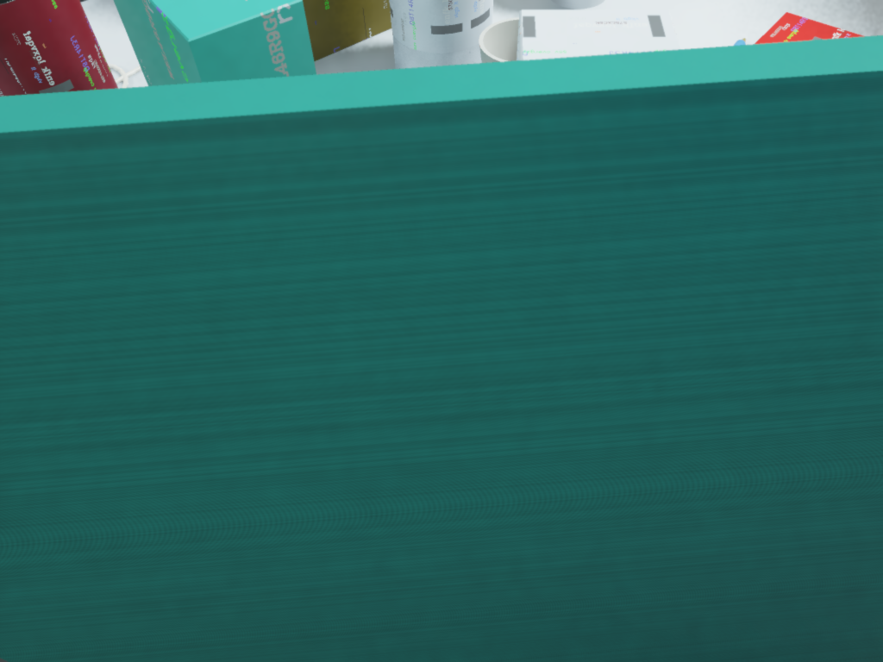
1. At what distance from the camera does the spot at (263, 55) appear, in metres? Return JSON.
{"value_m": 0.352}
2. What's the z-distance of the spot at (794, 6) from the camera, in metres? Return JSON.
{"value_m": 0.696}
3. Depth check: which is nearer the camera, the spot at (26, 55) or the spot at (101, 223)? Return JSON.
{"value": "spot at (101, 223)"}
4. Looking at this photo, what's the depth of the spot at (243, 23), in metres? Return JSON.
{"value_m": 0.335}
